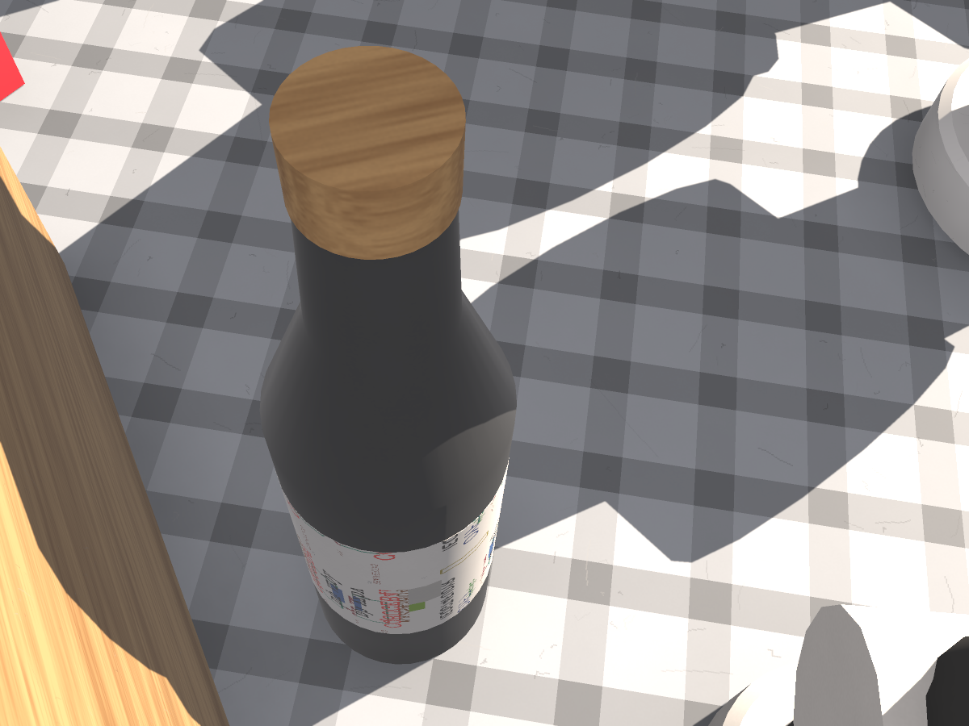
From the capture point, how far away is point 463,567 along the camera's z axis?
0.883 ft

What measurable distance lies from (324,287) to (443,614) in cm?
15.4

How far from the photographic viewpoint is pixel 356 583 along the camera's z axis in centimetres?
26.3

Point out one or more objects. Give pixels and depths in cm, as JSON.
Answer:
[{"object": "bottle", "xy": [384, 357], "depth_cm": 18.5}]

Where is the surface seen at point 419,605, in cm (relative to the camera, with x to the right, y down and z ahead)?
(-1.8, 6.8, 27.9)

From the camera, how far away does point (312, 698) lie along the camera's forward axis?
0.330m

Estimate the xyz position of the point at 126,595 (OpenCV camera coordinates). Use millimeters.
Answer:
(-82, 53, 227)

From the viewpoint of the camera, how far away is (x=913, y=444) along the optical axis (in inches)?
15.30

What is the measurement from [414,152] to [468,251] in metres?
0.277

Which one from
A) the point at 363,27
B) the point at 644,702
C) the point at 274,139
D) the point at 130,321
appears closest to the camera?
the point at 274,139

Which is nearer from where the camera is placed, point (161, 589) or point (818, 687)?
point (818, 687)

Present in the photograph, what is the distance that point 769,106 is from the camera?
47.6 centimetres

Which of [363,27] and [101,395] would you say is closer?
[101,395]

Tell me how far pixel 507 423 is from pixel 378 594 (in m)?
0.073

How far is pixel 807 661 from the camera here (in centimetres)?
24.4

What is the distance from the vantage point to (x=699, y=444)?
0.384 metres

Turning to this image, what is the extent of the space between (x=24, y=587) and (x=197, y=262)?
0.287 m

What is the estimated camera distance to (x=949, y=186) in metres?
0.426
